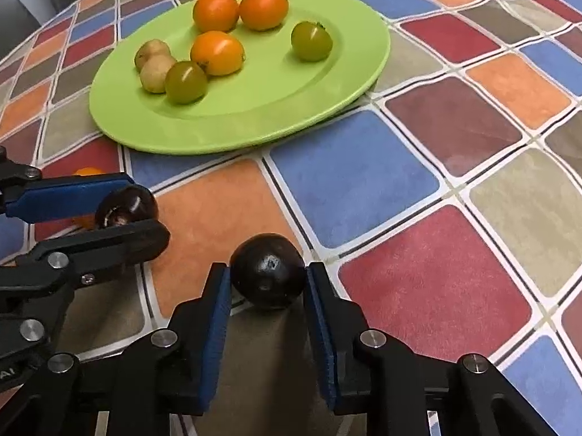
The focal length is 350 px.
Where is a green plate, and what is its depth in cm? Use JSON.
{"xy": [279, 93], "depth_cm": 21.2}
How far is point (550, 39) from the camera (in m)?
0.230
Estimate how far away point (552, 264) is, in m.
0.119
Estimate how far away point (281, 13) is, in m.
0.253
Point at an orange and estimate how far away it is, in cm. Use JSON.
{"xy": [216, 52], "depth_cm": 21.8}
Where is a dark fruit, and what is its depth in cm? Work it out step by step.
Pixel: (266, 264)
Opposite edges: (241, 244), (295, 298)
Size in the image = √((295 − 241)² + (298 − 244)²) = 76 px
Real size ≈ 2.7 cm
Distance = focal length × real size ÷ size in the image = 350 × 2.7 ÷ 76 = 12.4 cm
